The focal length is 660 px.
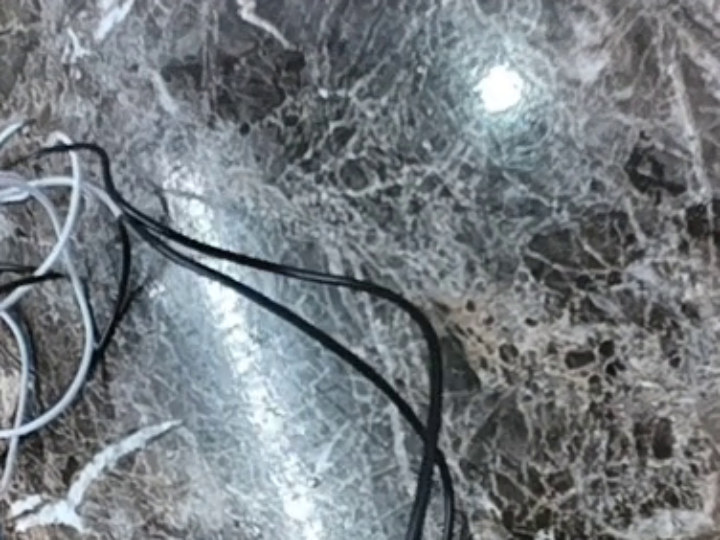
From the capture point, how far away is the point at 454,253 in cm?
13.3

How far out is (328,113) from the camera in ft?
0.493

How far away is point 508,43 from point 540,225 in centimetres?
4.3

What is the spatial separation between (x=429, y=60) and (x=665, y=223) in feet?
0.207

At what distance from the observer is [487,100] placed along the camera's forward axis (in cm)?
13.7

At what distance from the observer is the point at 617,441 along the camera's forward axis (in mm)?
115

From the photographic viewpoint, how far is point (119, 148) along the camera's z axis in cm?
17.3

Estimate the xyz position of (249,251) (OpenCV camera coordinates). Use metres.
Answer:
(-0.026, -0.004, 0.151)

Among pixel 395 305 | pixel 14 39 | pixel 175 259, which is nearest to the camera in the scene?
pixel 395 305

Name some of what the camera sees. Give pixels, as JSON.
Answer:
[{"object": "black cable", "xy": [431, 460]}]

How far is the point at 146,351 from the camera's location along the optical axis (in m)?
0.157

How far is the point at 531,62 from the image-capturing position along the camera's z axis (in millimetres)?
135

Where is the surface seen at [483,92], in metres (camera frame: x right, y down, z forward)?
(0.027, -0.039, 0.138)

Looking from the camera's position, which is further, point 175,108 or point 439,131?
point 175,108

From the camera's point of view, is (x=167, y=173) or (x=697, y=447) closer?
(x=697, y=447)

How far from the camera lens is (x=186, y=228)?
159 millimetres

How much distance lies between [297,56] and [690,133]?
93 millimetres

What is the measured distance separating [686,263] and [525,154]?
0.130 feet
